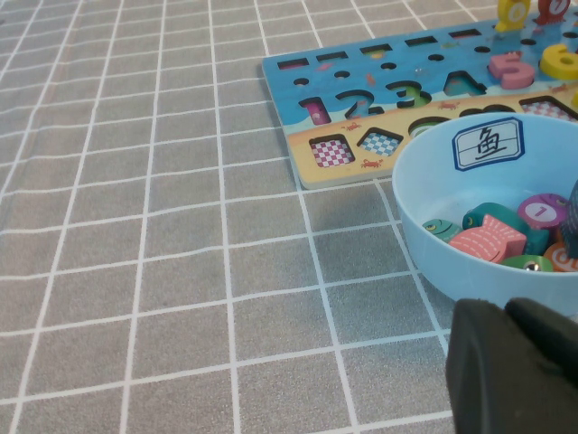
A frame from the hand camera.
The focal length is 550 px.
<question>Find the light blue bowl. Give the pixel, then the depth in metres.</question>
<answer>(425, 244), 0.266 meters</answer>
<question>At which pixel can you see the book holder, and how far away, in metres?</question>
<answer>No book holder in this image.</answer>
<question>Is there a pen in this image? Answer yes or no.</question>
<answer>No.</answer>
